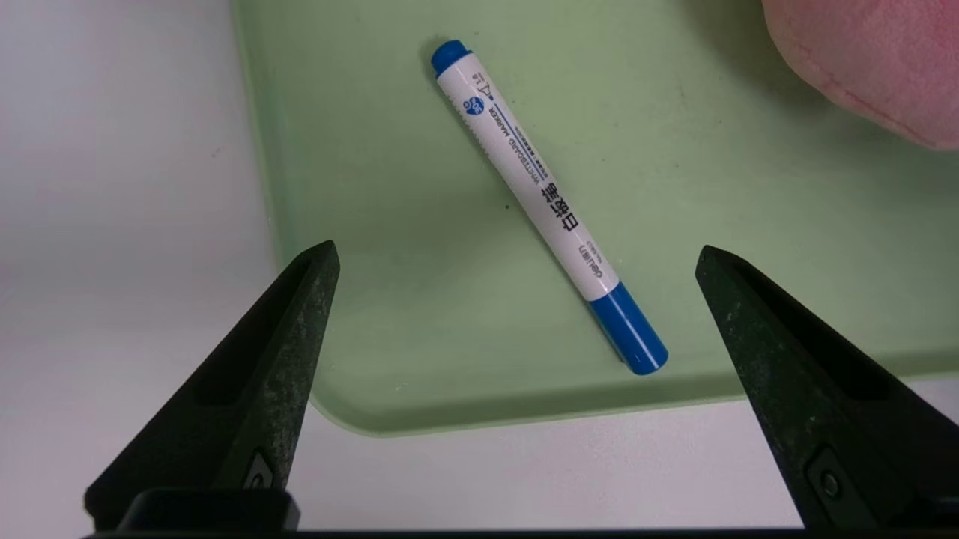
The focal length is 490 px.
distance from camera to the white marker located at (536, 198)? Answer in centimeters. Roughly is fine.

18

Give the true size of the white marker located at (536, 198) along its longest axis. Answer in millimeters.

146

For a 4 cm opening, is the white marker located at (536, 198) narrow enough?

yes

